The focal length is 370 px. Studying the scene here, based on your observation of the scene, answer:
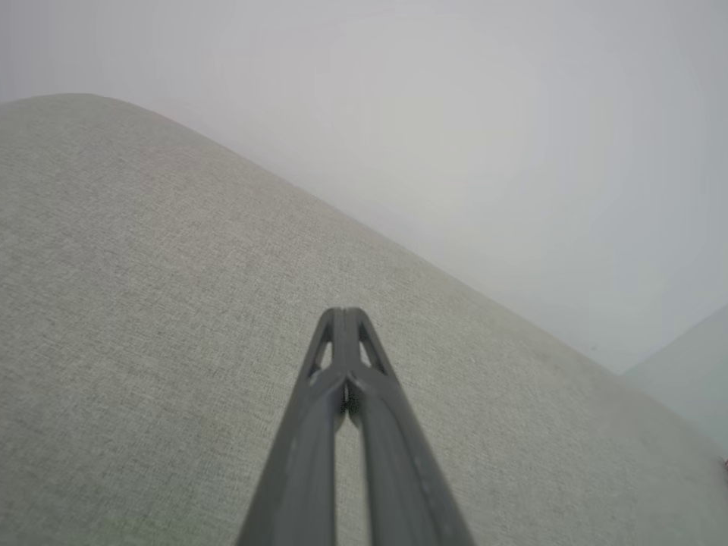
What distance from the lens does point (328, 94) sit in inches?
19.96

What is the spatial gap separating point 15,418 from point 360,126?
0.495 metres

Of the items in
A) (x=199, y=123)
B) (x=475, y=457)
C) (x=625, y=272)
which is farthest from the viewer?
(x=625, y=272)

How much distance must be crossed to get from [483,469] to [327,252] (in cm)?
20.4

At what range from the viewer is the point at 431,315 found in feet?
1.132

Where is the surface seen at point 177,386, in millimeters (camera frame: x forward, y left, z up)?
(179, 93, -56)

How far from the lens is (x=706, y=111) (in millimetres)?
498

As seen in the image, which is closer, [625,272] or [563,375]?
[563,375]

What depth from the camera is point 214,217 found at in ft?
0.958

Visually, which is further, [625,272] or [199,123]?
[625,272]

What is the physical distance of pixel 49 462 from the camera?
0.448 ft

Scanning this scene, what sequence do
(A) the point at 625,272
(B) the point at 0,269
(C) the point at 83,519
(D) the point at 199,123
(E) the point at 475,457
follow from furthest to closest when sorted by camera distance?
(A) the point at 625,272 → (D) the point at 199,123 → (E) the point at 475,457 → (B) the point at 0,269 → (C) the point at 83,519

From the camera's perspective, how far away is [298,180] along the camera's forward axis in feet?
1.885

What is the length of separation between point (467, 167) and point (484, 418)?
0.393 m

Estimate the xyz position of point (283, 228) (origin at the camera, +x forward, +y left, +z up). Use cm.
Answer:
(33.2, 7.3, 4.1)

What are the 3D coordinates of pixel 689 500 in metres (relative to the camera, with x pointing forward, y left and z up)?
(0.356, -0.308, -0.216)

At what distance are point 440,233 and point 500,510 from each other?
0.451m

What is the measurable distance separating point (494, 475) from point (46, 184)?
35.4cm

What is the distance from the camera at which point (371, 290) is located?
12.79 inches

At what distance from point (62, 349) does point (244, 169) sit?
278 millimetres

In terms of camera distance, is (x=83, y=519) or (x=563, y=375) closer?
(x=83, y=519)

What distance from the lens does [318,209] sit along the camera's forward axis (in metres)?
0.405

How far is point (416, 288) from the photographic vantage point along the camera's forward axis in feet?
1.222
